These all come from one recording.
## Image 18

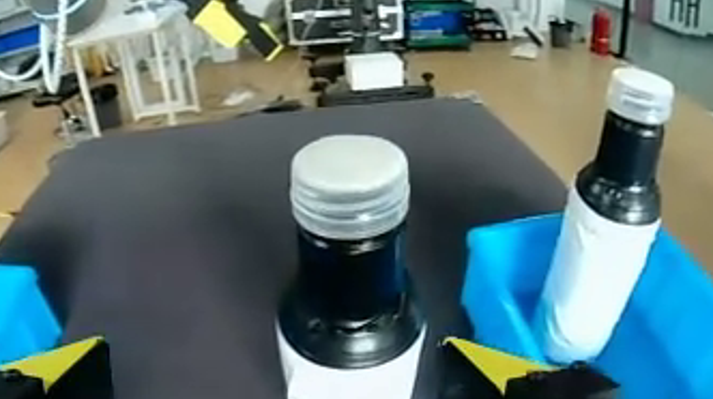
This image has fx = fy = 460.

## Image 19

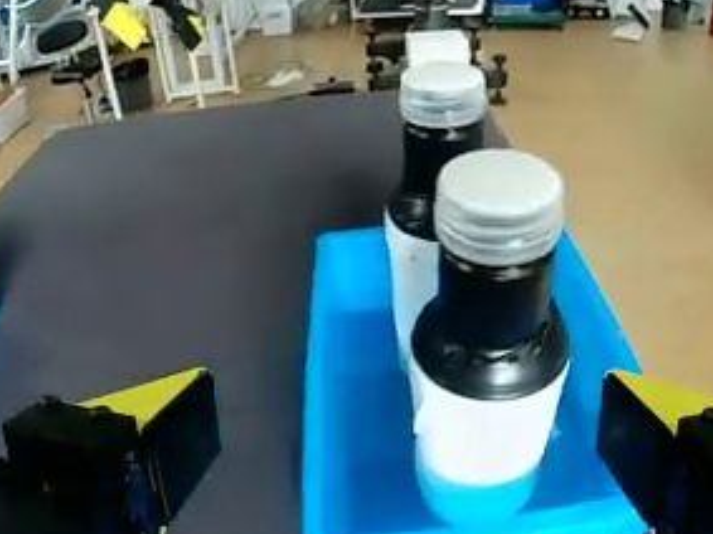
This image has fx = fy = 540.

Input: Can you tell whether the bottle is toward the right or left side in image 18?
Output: right
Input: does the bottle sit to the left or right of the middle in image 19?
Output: right
